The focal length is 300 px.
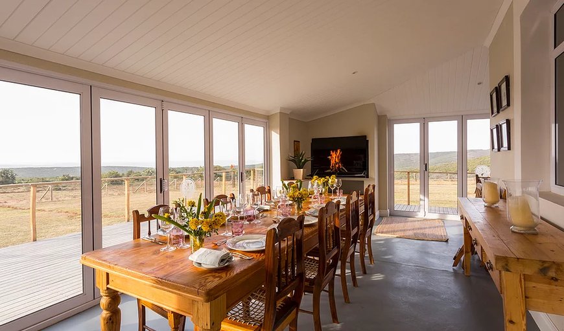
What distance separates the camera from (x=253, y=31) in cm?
292

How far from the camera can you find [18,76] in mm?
2463

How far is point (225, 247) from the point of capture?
1888 mm

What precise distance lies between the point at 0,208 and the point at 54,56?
133cm

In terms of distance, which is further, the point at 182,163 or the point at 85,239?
the point at 182,163

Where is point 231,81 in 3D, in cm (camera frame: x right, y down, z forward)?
(-68, -113, 405)

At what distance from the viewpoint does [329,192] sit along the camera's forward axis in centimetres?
658

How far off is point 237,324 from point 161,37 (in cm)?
243

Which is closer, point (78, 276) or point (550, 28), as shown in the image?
point (550, 28)

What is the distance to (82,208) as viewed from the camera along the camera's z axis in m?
2.91

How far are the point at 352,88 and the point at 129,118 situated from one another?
12.3 feet

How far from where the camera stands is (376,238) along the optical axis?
17.0 feet

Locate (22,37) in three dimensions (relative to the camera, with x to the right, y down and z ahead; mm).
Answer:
(-1997, -987, 2322)

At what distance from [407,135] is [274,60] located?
4.55 meters

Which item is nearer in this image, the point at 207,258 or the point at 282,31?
the point at 207,258

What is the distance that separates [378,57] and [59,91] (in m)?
3.77

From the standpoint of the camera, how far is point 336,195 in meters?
4.32

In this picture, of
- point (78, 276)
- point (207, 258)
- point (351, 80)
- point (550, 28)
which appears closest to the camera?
point (207, 258)

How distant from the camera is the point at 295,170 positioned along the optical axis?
604cm

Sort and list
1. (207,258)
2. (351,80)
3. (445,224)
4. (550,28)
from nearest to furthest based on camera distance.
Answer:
(207,258) → (550,28) → (351,80) → (445,224)

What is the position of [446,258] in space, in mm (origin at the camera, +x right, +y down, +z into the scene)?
(2244, 1261, 4105)

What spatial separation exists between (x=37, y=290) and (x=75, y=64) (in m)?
2.04

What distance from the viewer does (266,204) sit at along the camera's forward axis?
3.63 meters
